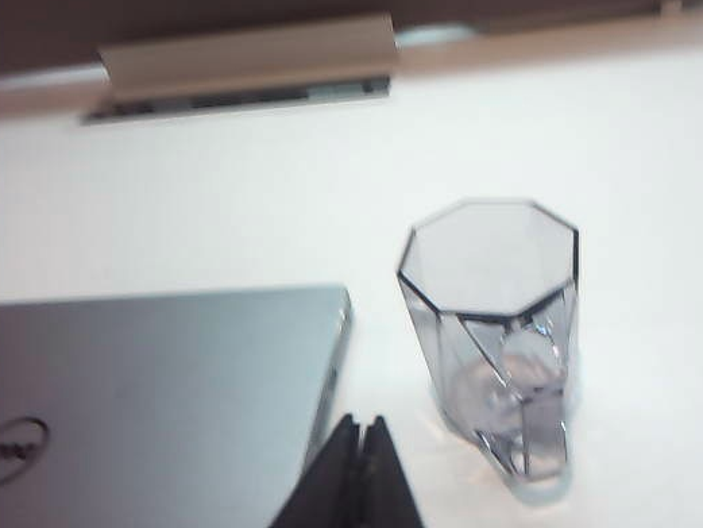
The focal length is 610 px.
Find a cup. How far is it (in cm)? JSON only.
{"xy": [498, 332], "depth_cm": 23.5}
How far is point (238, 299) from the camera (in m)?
0.390
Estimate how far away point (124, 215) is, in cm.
53.7
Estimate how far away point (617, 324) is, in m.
0.354
